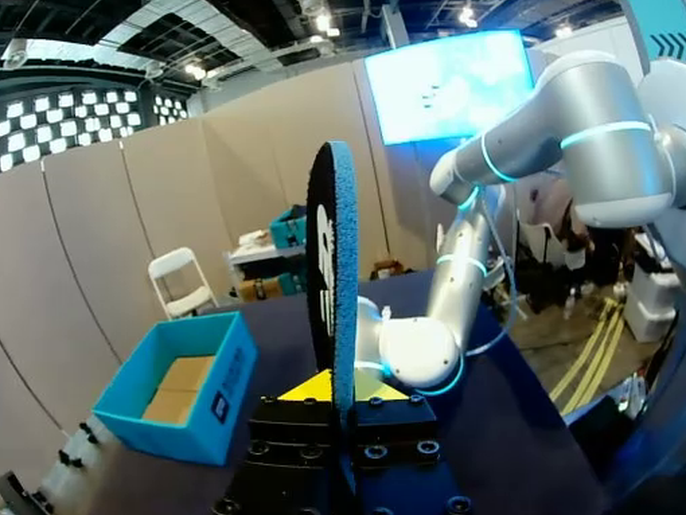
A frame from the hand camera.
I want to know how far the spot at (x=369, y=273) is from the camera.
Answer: 2.47 m
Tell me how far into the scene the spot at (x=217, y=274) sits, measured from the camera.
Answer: 2.53 m
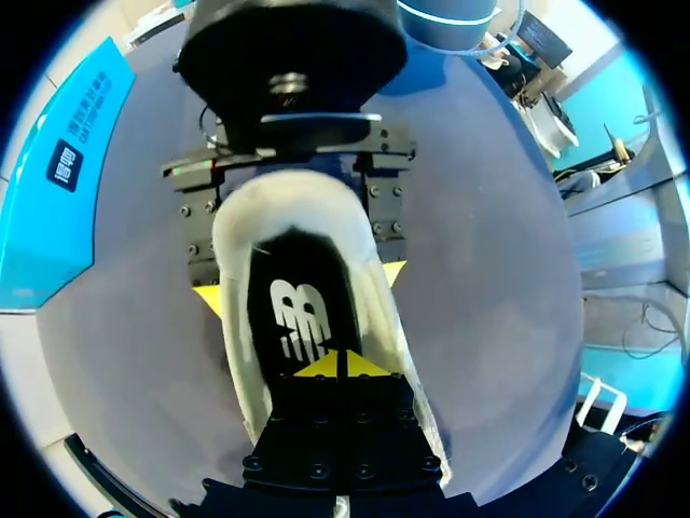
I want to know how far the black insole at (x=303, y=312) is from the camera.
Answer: 0.13 m
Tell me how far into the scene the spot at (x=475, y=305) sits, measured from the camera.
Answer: 0.18 m
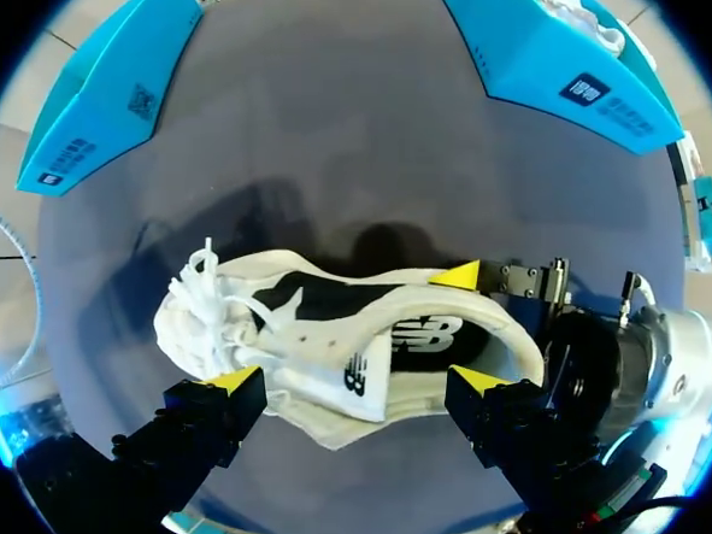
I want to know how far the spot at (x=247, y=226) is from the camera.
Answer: 0.22 m
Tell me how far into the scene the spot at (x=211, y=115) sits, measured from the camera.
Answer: 0.22 m
